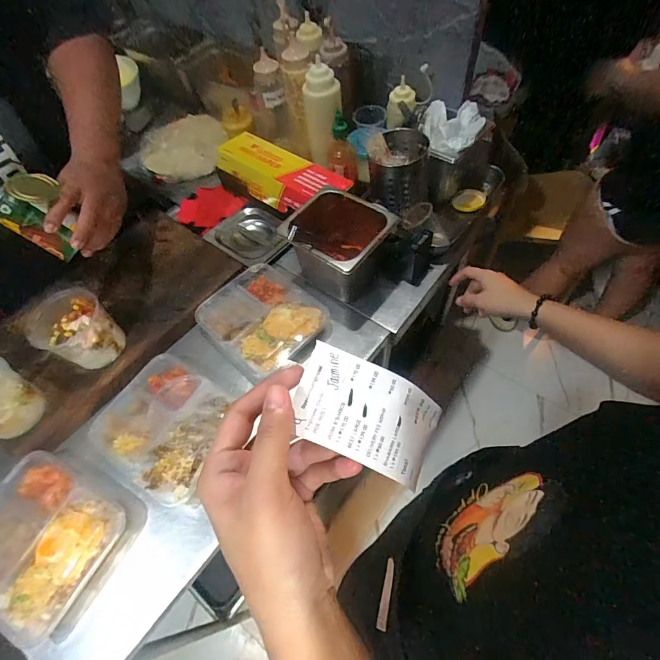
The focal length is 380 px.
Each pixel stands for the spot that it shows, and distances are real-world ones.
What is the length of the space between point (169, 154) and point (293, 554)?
1.082 meters

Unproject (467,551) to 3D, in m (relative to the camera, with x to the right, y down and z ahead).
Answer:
(0.106, 0.172, 0.293)

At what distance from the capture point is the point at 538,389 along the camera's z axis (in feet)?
4.594

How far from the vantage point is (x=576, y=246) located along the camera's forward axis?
1.267 m

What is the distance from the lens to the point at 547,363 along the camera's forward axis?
1.389 m

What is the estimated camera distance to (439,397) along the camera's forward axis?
1583 mm

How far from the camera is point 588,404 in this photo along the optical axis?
1331mm

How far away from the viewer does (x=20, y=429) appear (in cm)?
60.1

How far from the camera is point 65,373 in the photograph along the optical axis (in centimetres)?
66.6

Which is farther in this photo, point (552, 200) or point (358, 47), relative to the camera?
point (552, 200)

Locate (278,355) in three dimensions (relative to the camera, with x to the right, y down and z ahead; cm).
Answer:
(-9.0, 4.5, 66.0)

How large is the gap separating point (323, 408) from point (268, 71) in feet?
2.684

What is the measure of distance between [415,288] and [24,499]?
0.758 metres

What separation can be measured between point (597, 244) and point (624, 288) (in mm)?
233

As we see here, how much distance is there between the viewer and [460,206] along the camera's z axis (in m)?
0.870

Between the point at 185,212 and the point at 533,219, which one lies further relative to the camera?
the point at 533,219

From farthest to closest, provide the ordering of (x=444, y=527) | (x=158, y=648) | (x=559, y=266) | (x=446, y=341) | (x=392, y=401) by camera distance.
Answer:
(x=446, y=341), (x=559, y=266), (x=158, y=648), (x=444, y=527), (x=392, y=401)

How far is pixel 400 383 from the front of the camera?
22.6 centimetres

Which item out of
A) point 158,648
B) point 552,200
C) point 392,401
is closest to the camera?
point 392,401

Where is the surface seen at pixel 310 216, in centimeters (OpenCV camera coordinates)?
(-3.7, -21.4, 71.0)

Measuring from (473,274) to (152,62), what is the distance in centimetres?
111.0

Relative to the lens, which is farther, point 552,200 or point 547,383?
point 547,383

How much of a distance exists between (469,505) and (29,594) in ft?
1.919
